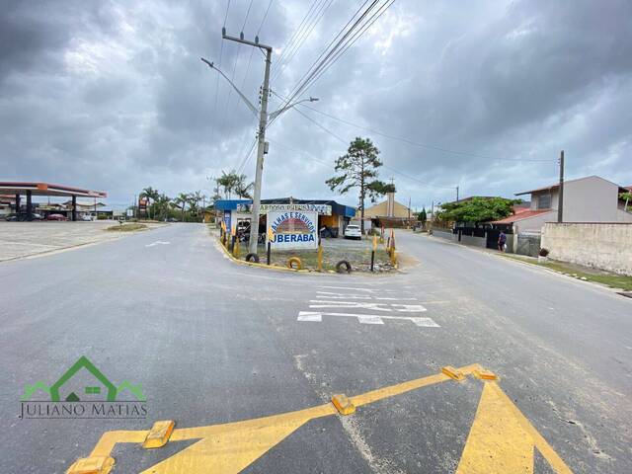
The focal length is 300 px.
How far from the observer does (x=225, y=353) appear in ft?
12.9

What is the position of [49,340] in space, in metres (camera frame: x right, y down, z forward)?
(-3.69, 1.43, 4.09)

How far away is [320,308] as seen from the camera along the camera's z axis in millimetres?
6133

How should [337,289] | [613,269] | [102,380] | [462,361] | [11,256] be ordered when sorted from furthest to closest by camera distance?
[613,269] → [11,256] → [337,289] → [462,361] → [102,380]

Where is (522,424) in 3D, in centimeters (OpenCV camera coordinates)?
(191, 173, 273)

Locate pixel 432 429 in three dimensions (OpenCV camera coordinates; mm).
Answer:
(1024, 1696, 2605)

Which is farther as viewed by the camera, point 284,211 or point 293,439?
point 284,211

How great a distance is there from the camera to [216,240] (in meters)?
23.9

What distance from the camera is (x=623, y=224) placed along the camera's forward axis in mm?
14594

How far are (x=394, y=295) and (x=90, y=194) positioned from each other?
194 feet

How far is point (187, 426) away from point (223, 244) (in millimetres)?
17397

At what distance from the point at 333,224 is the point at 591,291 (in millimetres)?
24593

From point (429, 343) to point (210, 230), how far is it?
38.4 metres

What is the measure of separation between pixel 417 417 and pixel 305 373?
50.5 inches

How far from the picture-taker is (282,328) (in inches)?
193

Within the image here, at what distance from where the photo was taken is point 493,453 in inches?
92.5

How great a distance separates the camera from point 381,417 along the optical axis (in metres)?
2.73

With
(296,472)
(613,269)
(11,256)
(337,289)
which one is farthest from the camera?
(613,269)

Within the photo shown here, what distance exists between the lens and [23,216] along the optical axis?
45.7m

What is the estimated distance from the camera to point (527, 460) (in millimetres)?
2275

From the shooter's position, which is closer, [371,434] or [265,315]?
[371,434]

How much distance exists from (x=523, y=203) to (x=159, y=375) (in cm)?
5715

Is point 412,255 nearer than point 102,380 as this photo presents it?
No
